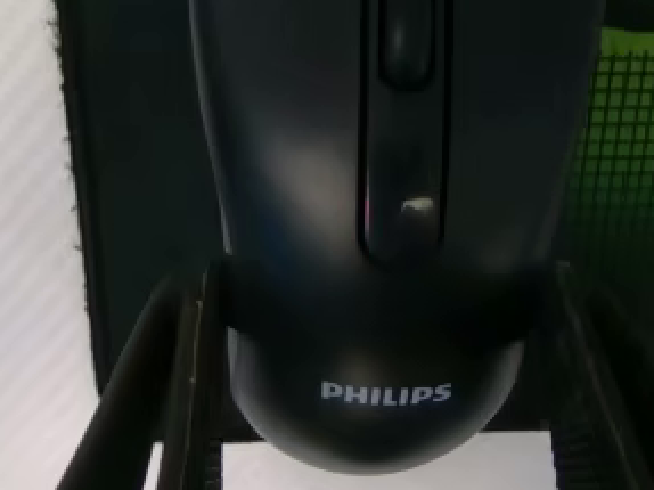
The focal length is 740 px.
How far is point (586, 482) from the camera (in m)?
0.099
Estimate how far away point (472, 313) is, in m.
0.112
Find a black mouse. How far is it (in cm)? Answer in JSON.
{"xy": [395, 23], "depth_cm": 9.5}
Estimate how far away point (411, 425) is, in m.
0.118
